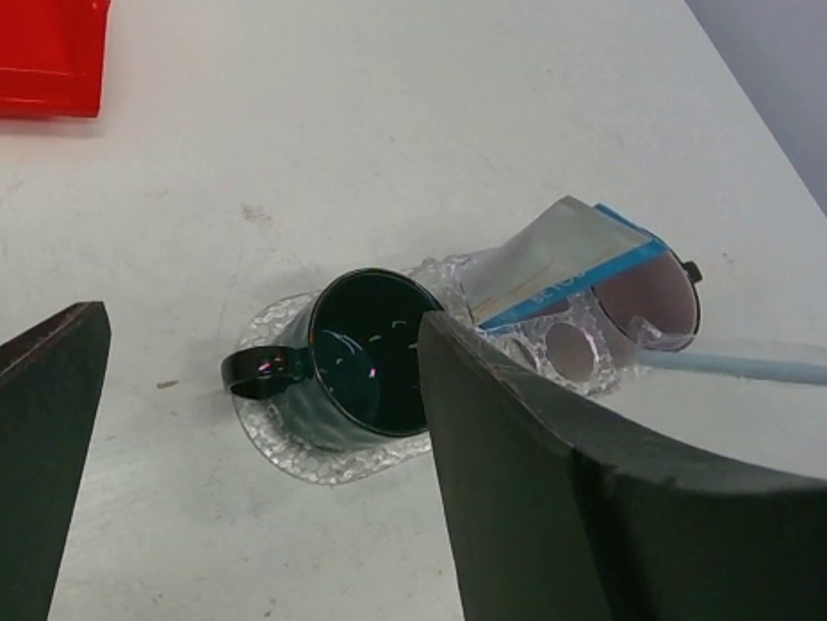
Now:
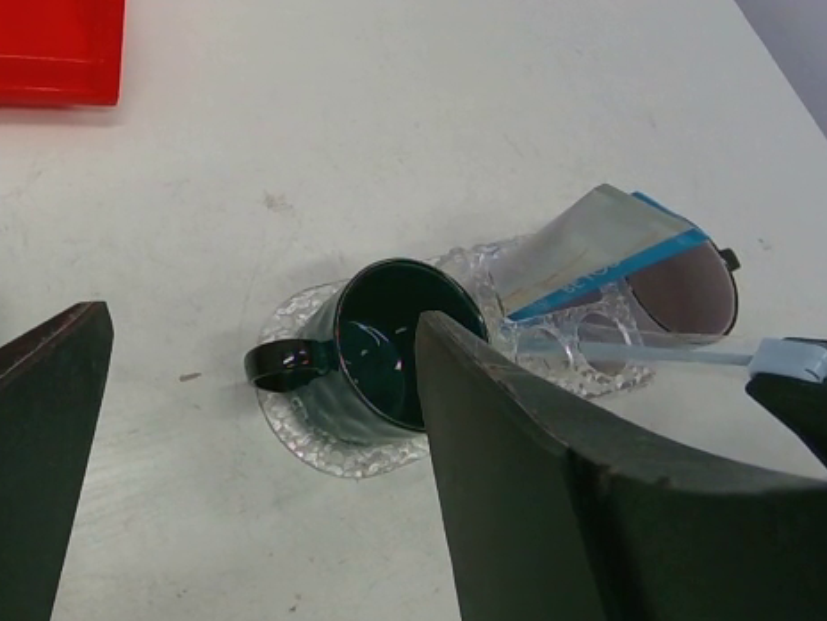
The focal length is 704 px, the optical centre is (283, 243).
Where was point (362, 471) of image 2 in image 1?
[337, 478]
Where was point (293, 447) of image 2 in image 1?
[268, 453]
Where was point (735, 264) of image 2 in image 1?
[697, 276]
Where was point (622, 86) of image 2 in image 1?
[592, 104]
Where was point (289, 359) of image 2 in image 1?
[265, 366]
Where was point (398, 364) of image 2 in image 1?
[372, 372]
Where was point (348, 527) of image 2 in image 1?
[322, 532]
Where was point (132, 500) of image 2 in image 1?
[109, 506]
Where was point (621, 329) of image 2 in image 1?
[587, 338]
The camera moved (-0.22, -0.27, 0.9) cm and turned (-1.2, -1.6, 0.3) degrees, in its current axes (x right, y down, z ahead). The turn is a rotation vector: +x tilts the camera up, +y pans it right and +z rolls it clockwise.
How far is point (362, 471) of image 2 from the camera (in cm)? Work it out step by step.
Same point in image 1: (337, 478)
Lens distortion: small
With the camera's turn undone = (337, 478) rotated by (1.2, 1.6, -0.3) degrees = (358, 462)
Disparity in y = 462 - 471 = -9 px, too small to triangulate
Depth by eye ≈ 40.1 cm
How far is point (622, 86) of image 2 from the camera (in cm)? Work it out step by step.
Same point in image 1: (592, 104)
Lens distortion: small
With the camera's turn undone = (592, 104) rotated by (1.2, 1.6, -0.3) degrees = (616, 85)
Disparity in x = 616 - 622 = -6 px, too small to triangulate
Depth by eye ≈ 63.1 cm
